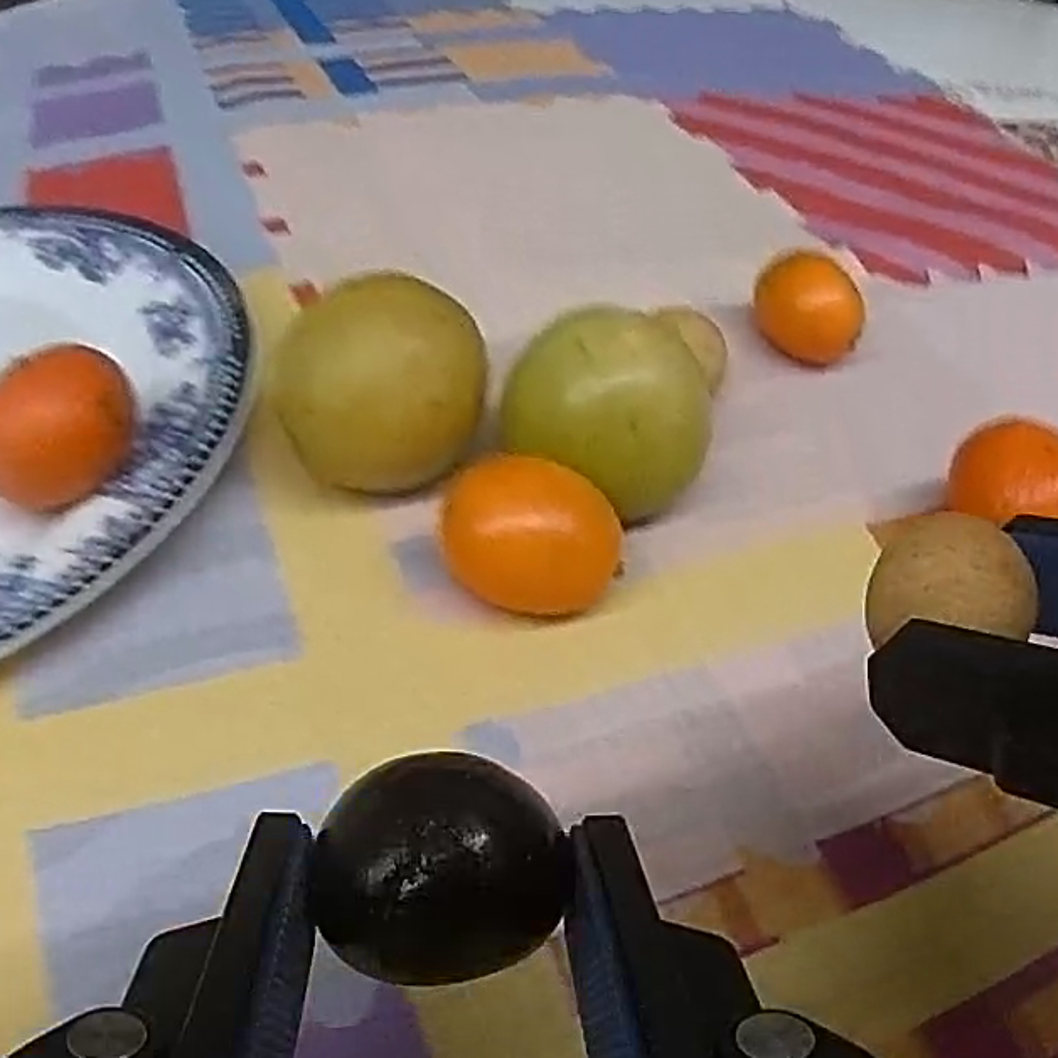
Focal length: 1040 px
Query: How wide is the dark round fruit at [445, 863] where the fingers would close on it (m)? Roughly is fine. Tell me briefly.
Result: 0.03 m wide.
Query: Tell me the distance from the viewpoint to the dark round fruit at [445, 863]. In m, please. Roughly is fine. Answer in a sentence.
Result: The camera is 0.11 m from the dark round fruit at [445, 863].
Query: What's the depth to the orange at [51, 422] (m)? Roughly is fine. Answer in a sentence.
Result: I'd estimate 0.21 m.
